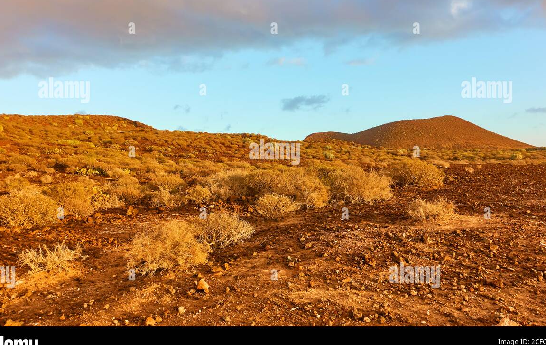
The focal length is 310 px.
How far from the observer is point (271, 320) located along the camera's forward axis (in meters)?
3.47

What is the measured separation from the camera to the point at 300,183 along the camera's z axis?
9580 mm

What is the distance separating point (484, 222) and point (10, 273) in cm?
884

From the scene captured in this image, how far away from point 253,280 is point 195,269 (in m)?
1.09

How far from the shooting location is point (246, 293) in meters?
4.12

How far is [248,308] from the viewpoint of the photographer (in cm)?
375

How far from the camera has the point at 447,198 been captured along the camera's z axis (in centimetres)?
903

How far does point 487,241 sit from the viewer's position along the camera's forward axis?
5.43 meters

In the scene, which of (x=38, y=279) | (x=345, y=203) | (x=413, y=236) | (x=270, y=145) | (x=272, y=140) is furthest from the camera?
(x=272, y=140)

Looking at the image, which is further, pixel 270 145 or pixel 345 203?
pixel 270 145

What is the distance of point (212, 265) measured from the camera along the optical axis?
5.20 m

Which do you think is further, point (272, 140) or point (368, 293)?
point (272, 140)

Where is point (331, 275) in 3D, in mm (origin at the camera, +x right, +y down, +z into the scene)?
(869, 1521, 4584)

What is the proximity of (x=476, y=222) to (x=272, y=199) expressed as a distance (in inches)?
184

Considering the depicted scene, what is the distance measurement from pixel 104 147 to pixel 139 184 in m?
16.4

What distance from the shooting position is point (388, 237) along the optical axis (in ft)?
19.3

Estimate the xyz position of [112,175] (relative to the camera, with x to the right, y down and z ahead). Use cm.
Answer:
(-738, 13, 1438)

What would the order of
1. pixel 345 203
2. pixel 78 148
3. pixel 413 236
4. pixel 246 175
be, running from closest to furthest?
pixel 413 236 < pixel 345 203 < pixel 246 175 < pixel 78 148

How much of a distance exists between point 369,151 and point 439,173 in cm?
2106

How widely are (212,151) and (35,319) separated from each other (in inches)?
964

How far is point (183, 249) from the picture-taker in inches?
204

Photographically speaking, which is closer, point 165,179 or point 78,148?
point 165,179

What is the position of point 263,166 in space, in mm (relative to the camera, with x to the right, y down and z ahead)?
(-575, -343, 18897)
